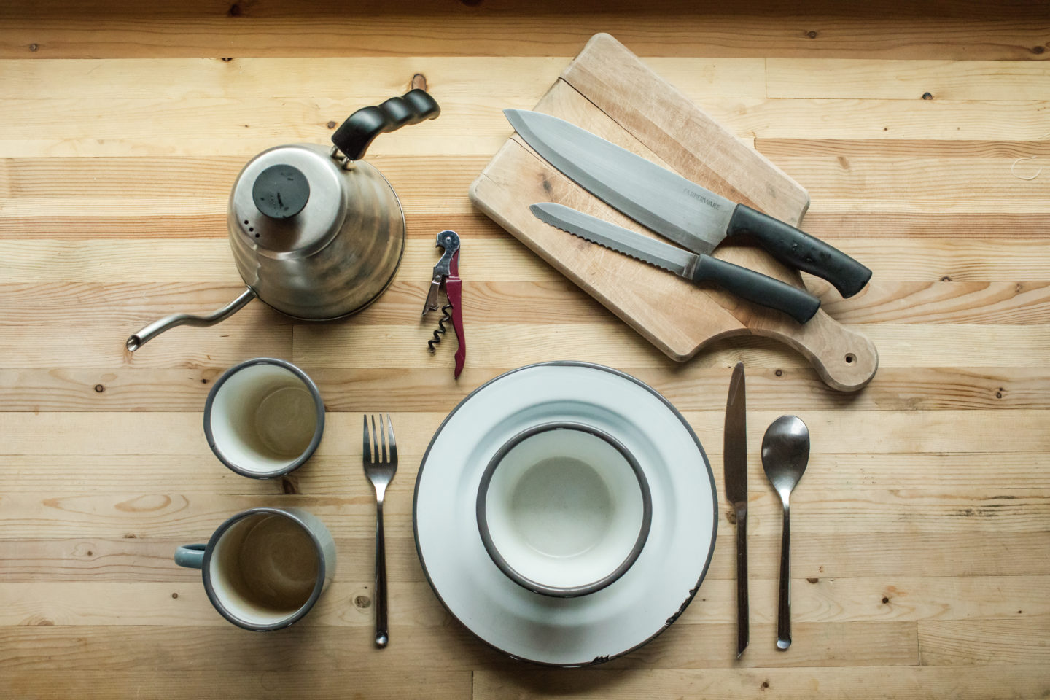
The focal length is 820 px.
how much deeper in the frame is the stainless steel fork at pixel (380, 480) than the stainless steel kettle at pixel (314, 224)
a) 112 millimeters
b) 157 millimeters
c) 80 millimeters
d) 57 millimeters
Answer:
a
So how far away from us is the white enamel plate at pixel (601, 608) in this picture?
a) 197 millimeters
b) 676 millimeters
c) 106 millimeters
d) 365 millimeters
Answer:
b
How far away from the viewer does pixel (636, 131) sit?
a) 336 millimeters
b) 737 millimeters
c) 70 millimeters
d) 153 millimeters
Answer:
b
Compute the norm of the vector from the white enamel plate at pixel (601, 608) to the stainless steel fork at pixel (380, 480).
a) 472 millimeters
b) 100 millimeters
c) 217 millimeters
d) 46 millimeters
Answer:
c
